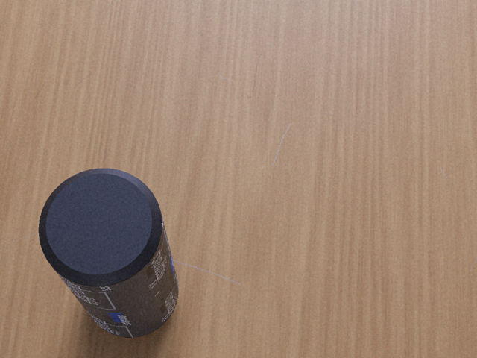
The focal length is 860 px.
**Question:** Order the spot at (179, 279) and the can located at (111, 250) by distance to the camera: which is closest?
**Answer:** The closer one is the can located at (111, 250).

**Question:** For this image, determine the depth of the spot at (47, 283).
**Answer:** 491 mm or so.

**Question:** What's the depth of the spot at (220, 56) in this frame?
**Answer:** The camera is 542 mm from the spot at (220, 56).

